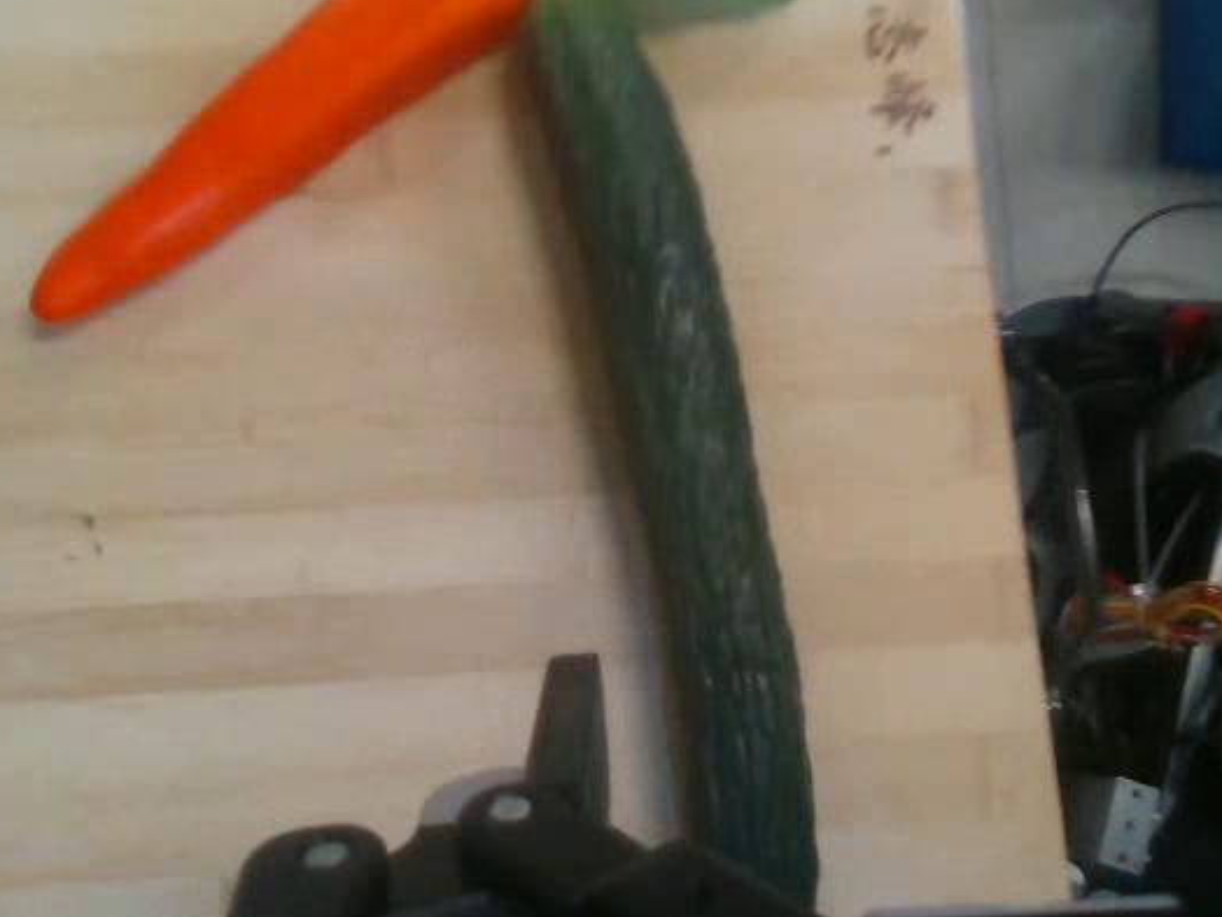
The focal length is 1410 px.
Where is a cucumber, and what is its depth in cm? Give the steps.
Location: (630, 192)
Edge pixels: (628, 451), (749, 426)
Size in pixels = sqrt((749 - 628)^2 + (451 - 426)^2) = 124 px
True size: about 3.4 cm
Depth = focal length * true size / size in pixels = 1410 * 3.4 / 124 = 38.7 cm
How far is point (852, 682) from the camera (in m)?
0.400
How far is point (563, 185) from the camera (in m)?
0.411
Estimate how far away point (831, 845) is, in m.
0.390
